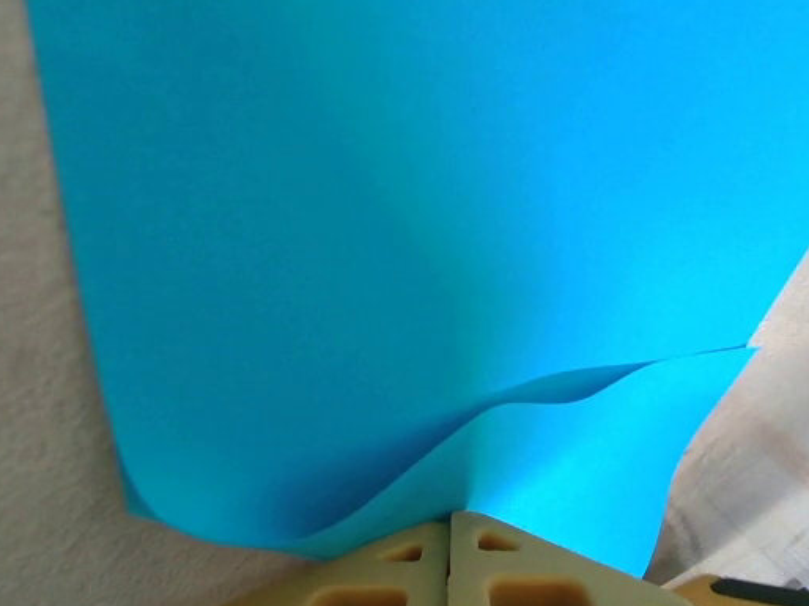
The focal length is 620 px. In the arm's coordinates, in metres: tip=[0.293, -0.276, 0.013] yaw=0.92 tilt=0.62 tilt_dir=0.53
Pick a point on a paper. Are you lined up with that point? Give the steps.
Paper: pixel (414, 180)
Going straight down, the gripper lands at: (438, 535)
Error right in the picture: about -0.003 m
Error up in the picture: about 0.060 m
Picture right, in the arm's axes = (cos(yaw), sin(yaw)) = (cos(0.92), sin(0.92)) = (0.606, 0.796)
Picture up, in the arm's axes = (-sin(yaw), cos(yaw)) = (-0.796, 0.606)
Move = error right * picture right + error up * picture up = -0.003 * (0.606, 0.796) + 0.060 * (-0.796, 0.606) = (-0.050, 0.034) m
Goal = tip + move = (0.293, -0.276) + (-0.050, 0.034) = (0.243, -0.242) m
Length of the move = sqrt((-0.050)^2 + 0.034^2) = 0.060 m
Lined up (within 0.02 m)? 0.060 >= 0.02, so no
